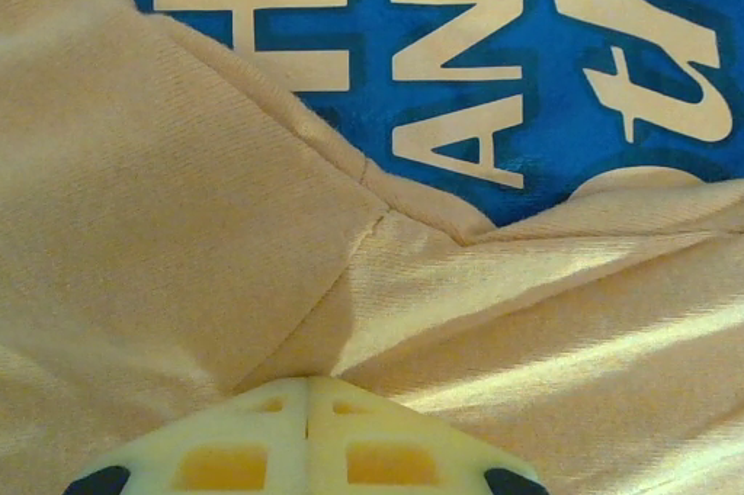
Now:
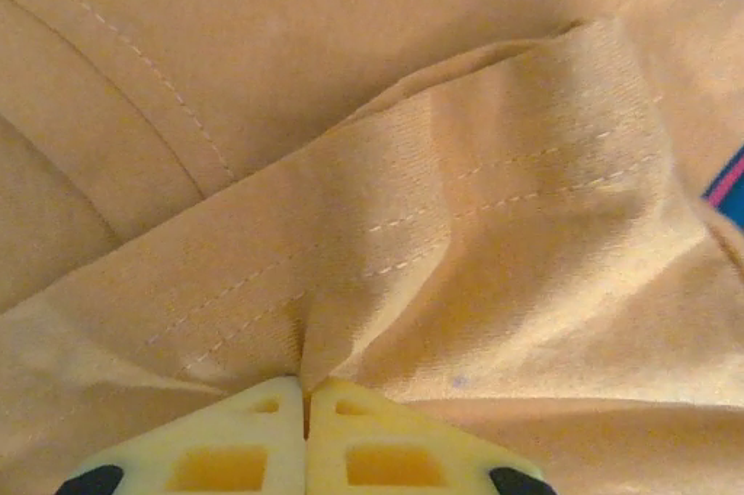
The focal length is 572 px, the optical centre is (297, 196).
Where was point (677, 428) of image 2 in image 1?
[60, 207]
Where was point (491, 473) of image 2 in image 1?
on the gripper
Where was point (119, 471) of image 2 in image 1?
on the gripper
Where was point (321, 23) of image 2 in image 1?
out of view
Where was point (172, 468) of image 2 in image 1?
on the gripper
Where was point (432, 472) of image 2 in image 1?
on the gripper
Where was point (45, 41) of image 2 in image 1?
out of view
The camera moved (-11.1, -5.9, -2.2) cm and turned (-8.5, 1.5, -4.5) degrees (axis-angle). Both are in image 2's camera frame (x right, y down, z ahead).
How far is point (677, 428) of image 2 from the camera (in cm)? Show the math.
Same point in image 1: (60, 207)
Lens distortion: small
With the camera's turn undone = (60, 207) rotated by (8.5, -1.5, 4.5) degrees = (43, 102)
Disparity in x = 43 - 677 = -634 px
Pixels from centre = 43 - 297 = -254 px
Depth = (focal length * move right - pixels from centre * move ahead) / disparity = (572 * (-11.1) - (-254) * (-2.2)) / (-634) = (-6349.2 - 558.8) / (-634) = -6908 / (-634) = 10.9 cm
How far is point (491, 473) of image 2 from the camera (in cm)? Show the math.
Same point in image 1: it moves with the camera, so can't triangulate
Depth by eye: about 6.1 cm
